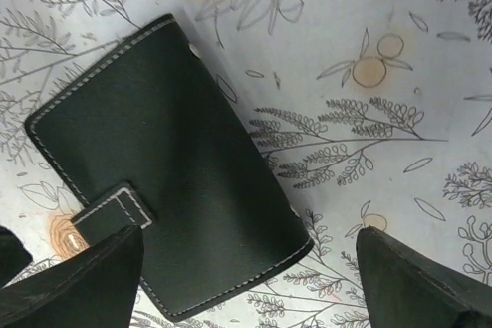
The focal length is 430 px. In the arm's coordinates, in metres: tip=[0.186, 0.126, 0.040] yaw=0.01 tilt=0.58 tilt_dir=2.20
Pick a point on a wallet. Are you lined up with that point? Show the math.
Wallet: pixel (137, 134)
Spot straight below the gripper: (268, 213)
Offset right in the image ≈ -0.050 m
Offset up in the image ≈ 0.029 m
Image right, in the arm's axes = (cos(yaw), sin(yaw)) = (cos(0.01), sin(0.01)) = (1.000, 0.010)
Image up, in the arm's axes = (-sin(yaw), cos(yaw)) = (-0.010, 1.000)
Move = offset right · image right + offset up · image up = -0.050 · (1.000, 0.010) + 0.029 · (-0.010, 1.000) = (-0.050, 0.029) m
Goal = tip + move = (0.186, 0.126) + (-0.050, 0.029) = (0.136, 0.155) m
Length of the move = √((-0.050)² + 0.029²) = 0.058 m
Lined up (within 0.02 m)? 0.058 ≥ 0.02, so no
